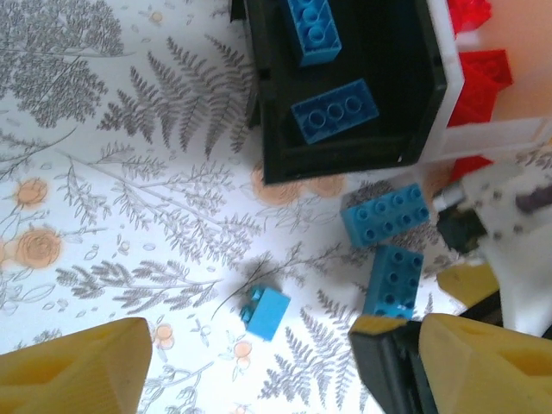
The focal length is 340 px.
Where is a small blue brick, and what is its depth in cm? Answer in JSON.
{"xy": [261, 315], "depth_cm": 22.1}
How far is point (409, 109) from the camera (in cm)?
24.1
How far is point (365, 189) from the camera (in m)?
0.278
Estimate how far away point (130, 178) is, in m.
0.246
